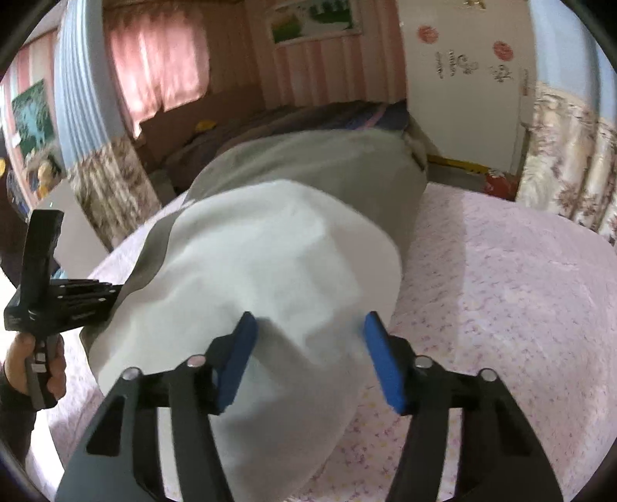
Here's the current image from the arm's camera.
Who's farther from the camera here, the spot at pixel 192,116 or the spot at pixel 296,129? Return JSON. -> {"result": "spot at pixel 192,116"}
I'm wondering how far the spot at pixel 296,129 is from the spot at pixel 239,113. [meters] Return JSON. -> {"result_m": 1.802}
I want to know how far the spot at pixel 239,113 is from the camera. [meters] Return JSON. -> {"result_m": 2.806}
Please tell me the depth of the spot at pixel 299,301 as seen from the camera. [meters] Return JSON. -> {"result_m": 0.124}
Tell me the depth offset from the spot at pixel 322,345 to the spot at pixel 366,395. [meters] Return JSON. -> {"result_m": 0.041}
